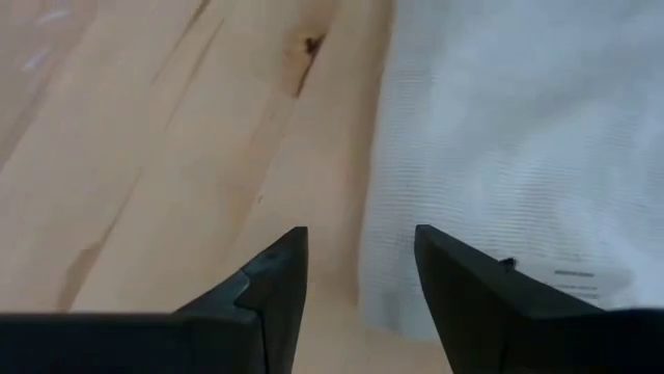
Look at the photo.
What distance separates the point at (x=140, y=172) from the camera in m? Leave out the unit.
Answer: 0.13
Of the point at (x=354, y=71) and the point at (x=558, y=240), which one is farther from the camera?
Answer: point at (x=354, y=71)
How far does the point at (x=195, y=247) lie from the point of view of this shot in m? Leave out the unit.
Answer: 0.13
